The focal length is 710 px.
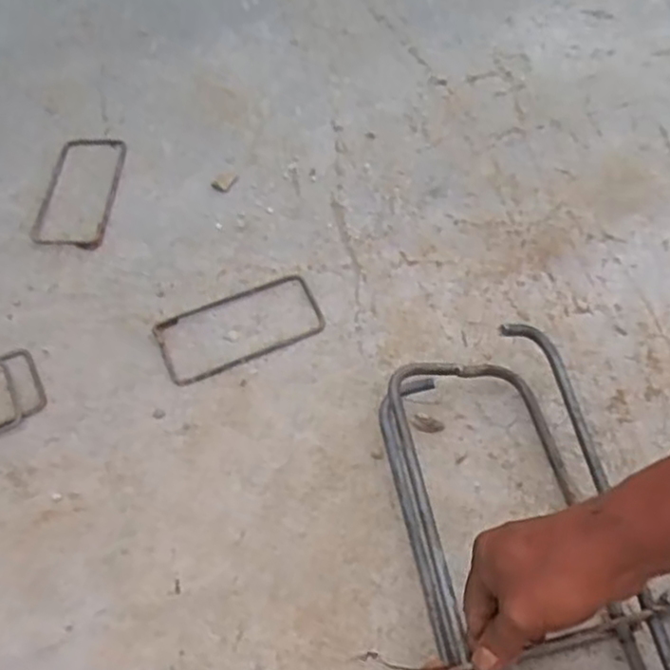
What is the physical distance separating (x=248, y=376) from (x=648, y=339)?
1.195 ft

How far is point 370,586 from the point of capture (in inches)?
21.03

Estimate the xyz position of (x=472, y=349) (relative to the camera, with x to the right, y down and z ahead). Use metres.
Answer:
(0.124, 0.013, 0.648)

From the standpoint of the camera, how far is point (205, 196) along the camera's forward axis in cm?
74.5

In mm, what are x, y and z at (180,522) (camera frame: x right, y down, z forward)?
(-122, 148, 563)

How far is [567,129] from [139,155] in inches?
18.67

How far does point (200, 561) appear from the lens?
546mm

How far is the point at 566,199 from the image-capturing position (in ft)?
2.43

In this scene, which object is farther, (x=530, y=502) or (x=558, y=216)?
(x=558, y=216)

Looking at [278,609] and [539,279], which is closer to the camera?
[278,609]

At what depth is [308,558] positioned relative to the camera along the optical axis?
54.3 cm

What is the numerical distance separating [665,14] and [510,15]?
0.20 m

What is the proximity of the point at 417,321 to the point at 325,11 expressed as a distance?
482 mm

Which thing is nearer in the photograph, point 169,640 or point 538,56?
point 169,640

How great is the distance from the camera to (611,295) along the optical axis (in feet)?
2.21

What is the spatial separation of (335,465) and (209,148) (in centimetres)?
39.1

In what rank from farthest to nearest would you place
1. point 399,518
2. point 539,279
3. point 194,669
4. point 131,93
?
point 131,93
point 539,279
point 399,518
point 194,669

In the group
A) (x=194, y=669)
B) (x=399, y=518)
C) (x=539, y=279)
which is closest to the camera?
(x=194, y=669)

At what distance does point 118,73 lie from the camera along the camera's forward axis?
34.06 inches

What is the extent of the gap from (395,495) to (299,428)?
0.328ft

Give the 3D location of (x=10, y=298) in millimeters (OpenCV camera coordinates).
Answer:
(-309, -35, 680)

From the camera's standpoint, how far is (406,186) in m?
0.75

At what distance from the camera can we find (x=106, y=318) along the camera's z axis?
2.178ft
